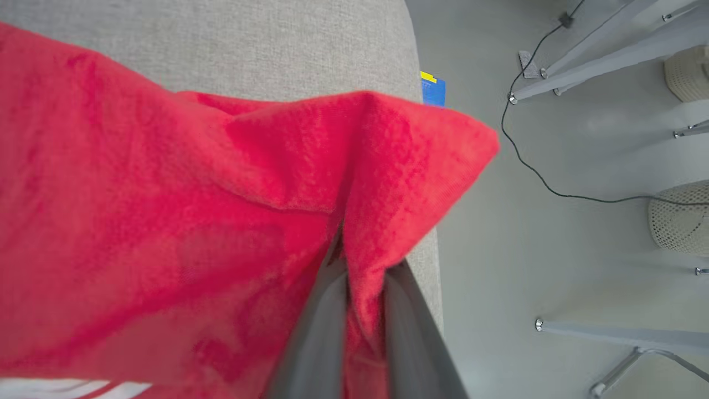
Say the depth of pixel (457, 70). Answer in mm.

Roughly 977 mm

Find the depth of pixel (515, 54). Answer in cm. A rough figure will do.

Roughly 115 cm

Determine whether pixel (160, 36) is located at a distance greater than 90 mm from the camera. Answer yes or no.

Yes

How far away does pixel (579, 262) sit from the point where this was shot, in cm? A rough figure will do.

Roughly 100 cm

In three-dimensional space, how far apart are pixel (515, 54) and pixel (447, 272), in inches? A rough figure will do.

Roughly 40 in

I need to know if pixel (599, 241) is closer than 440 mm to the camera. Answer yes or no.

No

